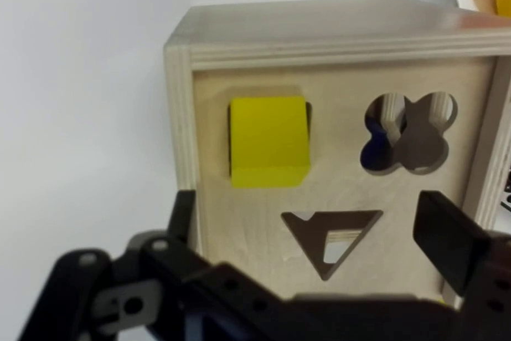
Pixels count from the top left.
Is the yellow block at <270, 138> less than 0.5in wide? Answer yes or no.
No
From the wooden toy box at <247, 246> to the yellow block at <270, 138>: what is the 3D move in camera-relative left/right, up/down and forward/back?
0.3in right, then 2.0in up, then 1.4in back
